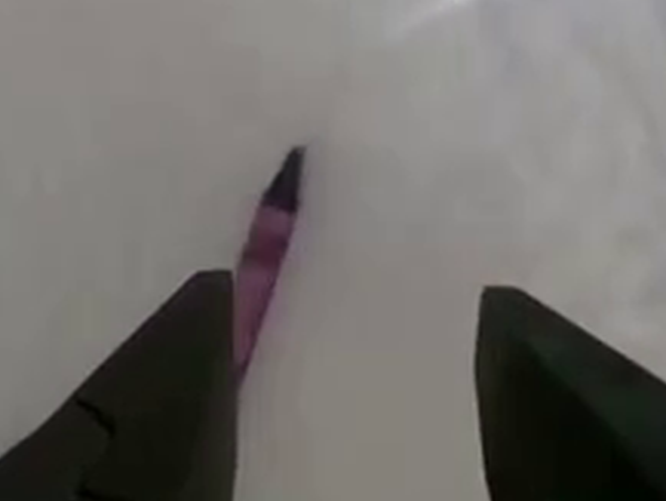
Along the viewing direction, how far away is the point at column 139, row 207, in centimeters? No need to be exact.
It's roughly 20 cm from the lens.
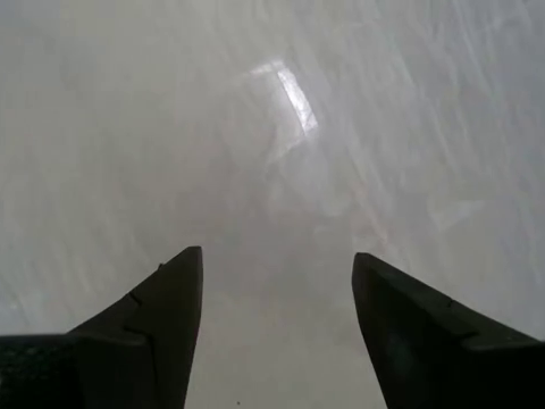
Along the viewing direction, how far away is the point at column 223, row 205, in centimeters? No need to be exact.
It's roughly 16 cm from the lens.
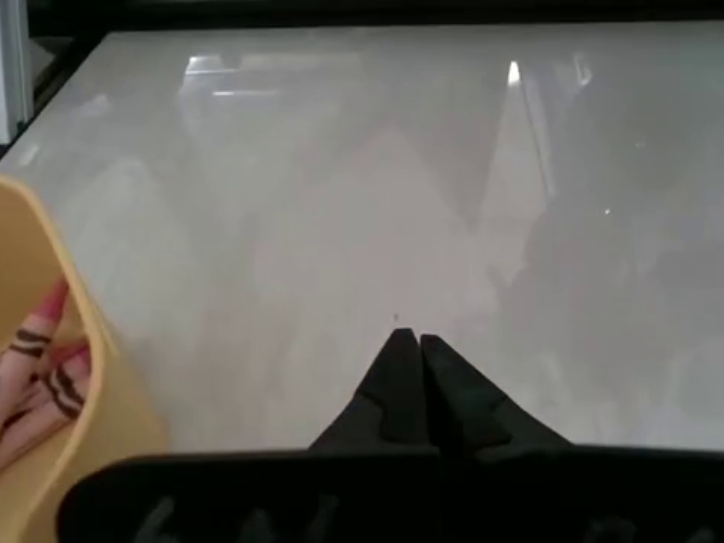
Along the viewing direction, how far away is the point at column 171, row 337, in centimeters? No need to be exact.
It's roughly 25 cm from the lens.
